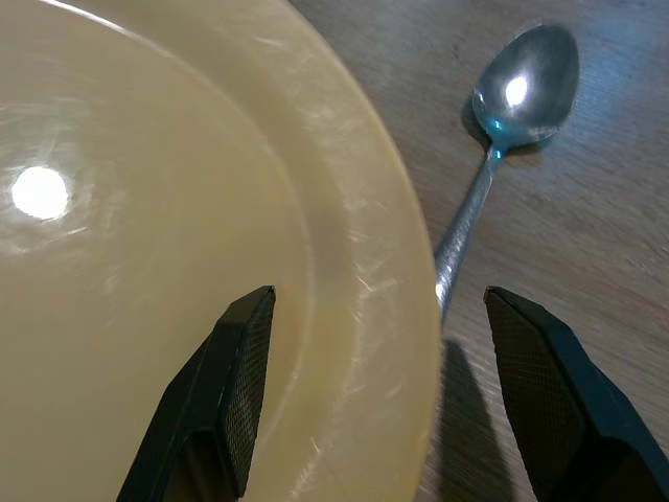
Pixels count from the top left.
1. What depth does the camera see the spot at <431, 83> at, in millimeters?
156 mm
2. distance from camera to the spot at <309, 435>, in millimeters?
95 mm
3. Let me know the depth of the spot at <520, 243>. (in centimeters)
12.1 cm
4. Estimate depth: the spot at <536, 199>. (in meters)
0.128 m
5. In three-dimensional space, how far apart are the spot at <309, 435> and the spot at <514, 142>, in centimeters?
10.9 cm
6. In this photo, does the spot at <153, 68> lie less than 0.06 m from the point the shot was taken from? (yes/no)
No
